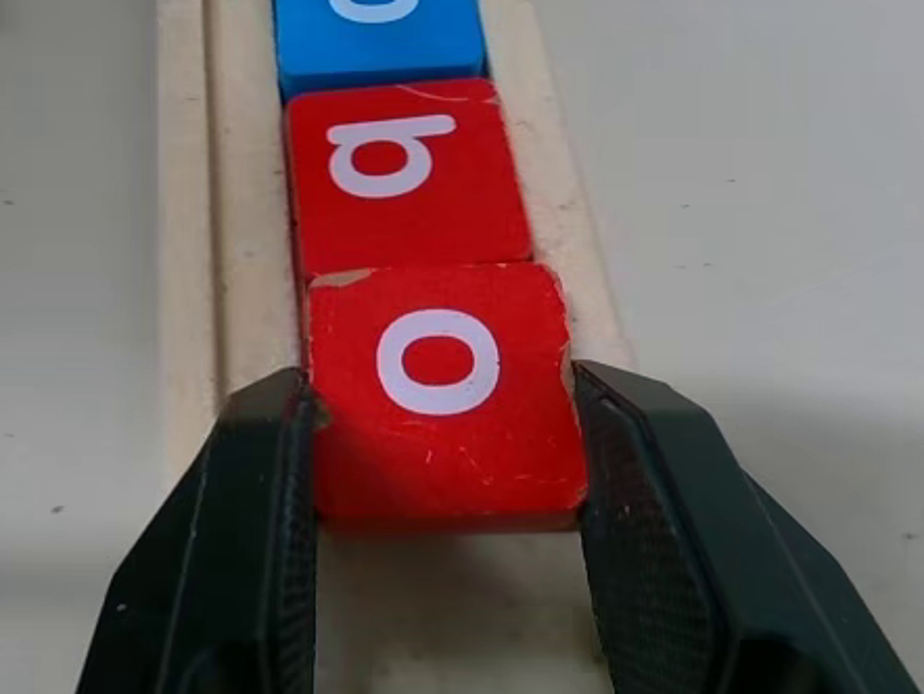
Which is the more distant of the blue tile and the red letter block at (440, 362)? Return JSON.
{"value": "blue tile"}

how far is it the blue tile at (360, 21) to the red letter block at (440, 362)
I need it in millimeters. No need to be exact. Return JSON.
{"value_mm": 59}

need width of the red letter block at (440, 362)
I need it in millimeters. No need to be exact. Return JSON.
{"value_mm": 27}

